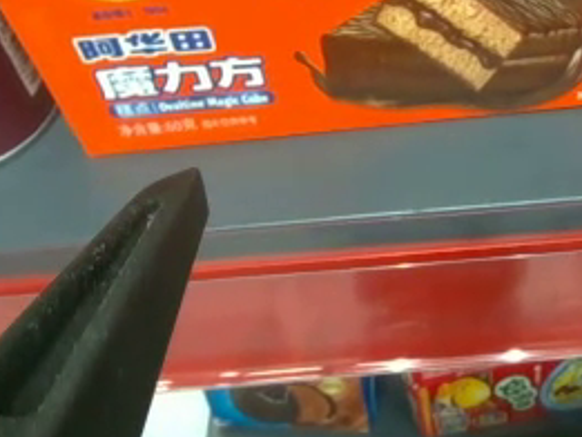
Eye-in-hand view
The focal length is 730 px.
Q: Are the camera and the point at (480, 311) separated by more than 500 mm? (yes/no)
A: no
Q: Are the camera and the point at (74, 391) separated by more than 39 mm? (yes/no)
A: yes
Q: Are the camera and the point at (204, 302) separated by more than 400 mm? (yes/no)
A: no
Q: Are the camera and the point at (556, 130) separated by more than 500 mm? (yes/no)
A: no
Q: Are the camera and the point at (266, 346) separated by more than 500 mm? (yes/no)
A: no
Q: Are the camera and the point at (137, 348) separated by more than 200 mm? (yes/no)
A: no
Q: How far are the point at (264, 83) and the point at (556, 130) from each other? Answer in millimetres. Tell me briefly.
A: Roughly 86 mm in a straight line.
